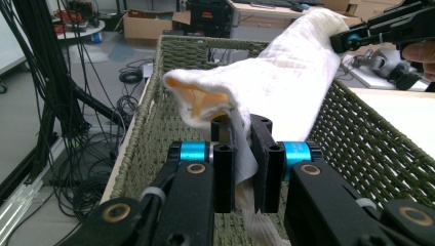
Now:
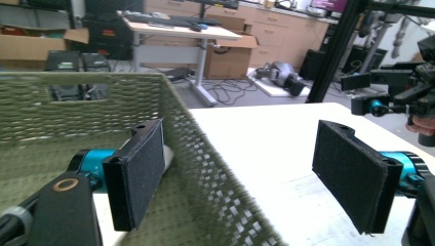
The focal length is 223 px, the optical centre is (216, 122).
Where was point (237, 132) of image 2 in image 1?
hidden
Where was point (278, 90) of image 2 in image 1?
[380, 82]
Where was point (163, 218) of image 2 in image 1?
hidden
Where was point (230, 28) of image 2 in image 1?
[332, 8]
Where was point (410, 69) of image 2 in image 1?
out of view
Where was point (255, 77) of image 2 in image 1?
[352, 65]
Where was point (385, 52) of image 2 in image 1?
out of view
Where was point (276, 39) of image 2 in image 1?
hidden
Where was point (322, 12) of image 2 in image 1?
out of view
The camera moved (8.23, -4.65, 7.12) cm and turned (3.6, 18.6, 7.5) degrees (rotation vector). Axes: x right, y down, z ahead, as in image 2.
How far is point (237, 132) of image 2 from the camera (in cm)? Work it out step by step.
Same point in image 1: hidden, so can't triangulate
Estimated depth ≈ 49.6 cm
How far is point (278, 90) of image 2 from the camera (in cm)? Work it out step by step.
Same point in image 1: (380, 82)
Lens distortion: small
Without the rotation = (380, 82) rotated by (-3.6, -18.6, -7.5) degrees = (282, 88)
Parallax in x = 282 − 278 = 4 px, too small to triangulate
Estimated depth ≈ 255.3 cm
